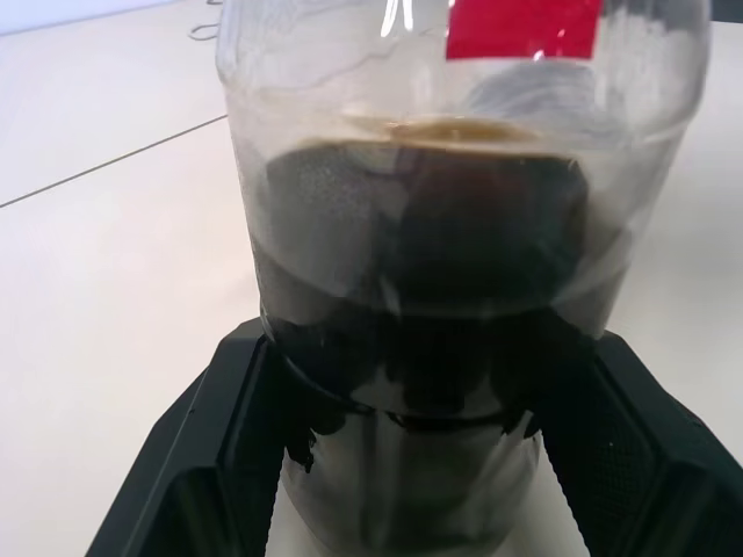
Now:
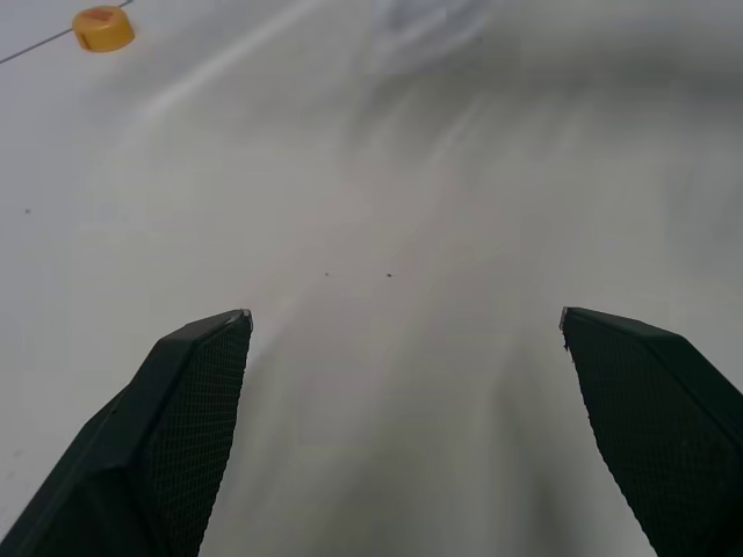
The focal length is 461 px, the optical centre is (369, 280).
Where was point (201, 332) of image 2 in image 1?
on the gripper
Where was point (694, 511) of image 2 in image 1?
on the gripper
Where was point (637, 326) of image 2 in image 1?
on the gripper
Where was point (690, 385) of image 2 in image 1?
on the gripper
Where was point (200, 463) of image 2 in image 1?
on the gripper
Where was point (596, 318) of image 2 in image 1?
on the gripper
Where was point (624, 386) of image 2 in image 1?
on the gripper
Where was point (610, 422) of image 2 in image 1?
on the gripper
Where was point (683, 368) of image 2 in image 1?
on the gripper
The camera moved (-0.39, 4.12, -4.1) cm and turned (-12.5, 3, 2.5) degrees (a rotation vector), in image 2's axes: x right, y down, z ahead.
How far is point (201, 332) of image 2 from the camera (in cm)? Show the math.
In image 1: it moves with the camera, so can't triangulate
Depth: about 8.1 cm
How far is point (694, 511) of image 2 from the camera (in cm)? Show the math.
In image 1: it moves with the camera, so can't triangulate
Depth: about 6.3 cm
